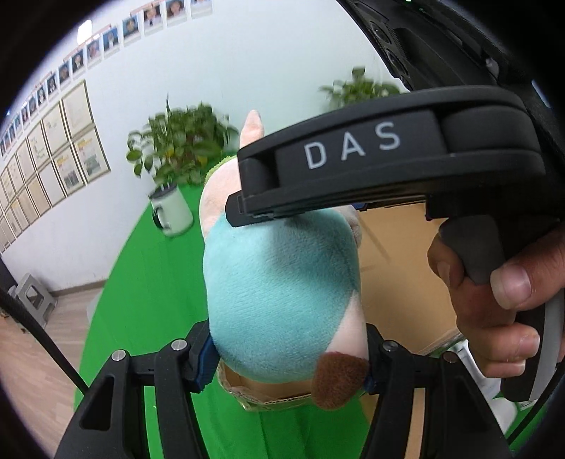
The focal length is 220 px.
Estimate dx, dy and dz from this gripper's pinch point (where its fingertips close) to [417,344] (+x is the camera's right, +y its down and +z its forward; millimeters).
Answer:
(171, 95, 89)

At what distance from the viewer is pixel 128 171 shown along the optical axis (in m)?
1.023

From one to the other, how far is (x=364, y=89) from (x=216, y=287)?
3.800 feet

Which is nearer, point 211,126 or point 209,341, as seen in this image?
point 209,341

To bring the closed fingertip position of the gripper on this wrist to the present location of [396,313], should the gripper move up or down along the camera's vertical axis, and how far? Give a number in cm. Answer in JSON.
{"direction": "down", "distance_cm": 6.1}

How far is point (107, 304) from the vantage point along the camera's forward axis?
334mm

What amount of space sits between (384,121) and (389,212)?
455 mm

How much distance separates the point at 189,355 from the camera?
2.79 inches

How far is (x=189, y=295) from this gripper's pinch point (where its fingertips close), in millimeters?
274

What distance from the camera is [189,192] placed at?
2.307 feet

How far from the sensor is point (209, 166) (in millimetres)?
856

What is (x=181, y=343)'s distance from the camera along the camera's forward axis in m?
0.074

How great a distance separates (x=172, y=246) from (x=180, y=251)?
0.120 ft

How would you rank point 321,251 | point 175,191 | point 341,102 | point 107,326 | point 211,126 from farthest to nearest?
1. point 341,102
2. point 211,126
3. point 175,191
4. point 107,326
5. point 321,251

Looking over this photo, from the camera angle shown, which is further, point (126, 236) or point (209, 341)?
point (126, 236)

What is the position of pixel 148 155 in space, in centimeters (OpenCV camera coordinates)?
(-60.4, -38.8, 76.3)

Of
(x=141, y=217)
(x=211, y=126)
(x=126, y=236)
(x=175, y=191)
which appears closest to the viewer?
(x=175, y=191)

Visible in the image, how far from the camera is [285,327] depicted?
73 millimetres

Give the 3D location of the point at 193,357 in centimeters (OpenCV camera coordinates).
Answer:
(-3.5, 4.4, 6.9)

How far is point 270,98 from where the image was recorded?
944mm

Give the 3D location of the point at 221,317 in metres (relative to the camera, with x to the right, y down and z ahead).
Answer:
(-0.025, 0.029, 0.079)

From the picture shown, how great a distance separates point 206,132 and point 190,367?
3.060 ft

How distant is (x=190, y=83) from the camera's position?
813mm

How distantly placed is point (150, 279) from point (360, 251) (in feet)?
1.359

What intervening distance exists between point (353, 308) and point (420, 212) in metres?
0.456

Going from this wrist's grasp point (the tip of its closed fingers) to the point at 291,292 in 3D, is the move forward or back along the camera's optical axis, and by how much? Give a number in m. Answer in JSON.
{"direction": "back", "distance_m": 0.056}

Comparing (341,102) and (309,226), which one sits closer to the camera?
(309,226)
